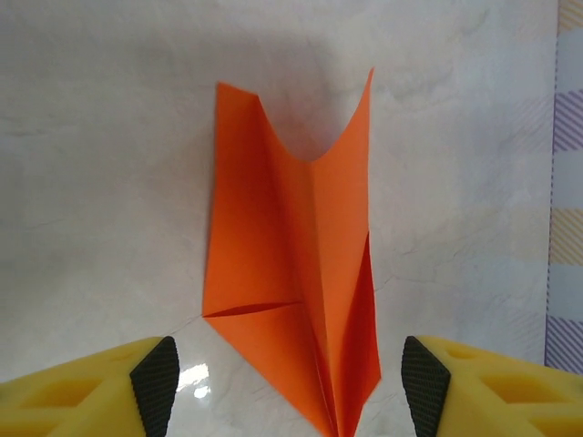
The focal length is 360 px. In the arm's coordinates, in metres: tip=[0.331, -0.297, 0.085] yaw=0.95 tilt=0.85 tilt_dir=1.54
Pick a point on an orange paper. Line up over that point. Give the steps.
Orange paper: pixel (290, 293)
Spot straight below the gripper: (176, 308)
Gap right in the image: about 0.059 m
Gap up in the image: about -0.003 m
Image right, in the arm's axes = (cos(yaw), sin(yaw)) = (cos(0.95), sin(0.95)) = (0.582, 0.813)
Image up, in the arm's axes = (-sin(yaw), cos(yaw)) = (-0.813, 0.582)
Move = gap right * image right + gap up * image up = 0.059 * (0.582, 0.813) + (-0.003) * (-0.813, 0.582) = (0.037, 0.046) m
New position = tip + move = (0.331, -0.297) + (0.037, 0.046) = (0.368, -0.251) m
Length of the move = sqrt(0.037^2 + 0.046^2) = 0.059 m
Lined up before moving (within 0.02 m)? 0.059 >= 0.02, so no
